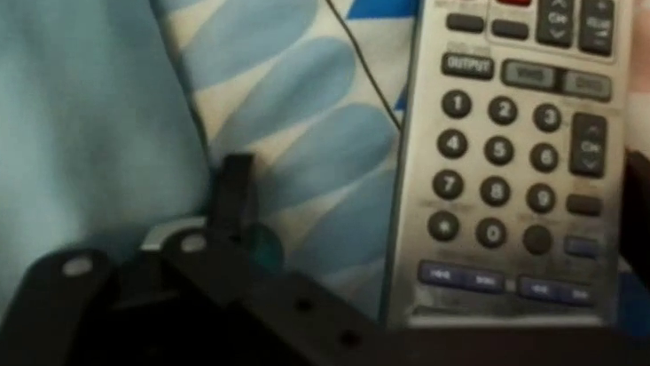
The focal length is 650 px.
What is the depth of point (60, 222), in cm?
10.8
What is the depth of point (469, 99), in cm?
14.2
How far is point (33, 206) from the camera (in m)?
0.105
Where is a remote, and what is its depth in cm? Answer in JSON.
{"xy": [512, 141], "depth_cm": 14.2}
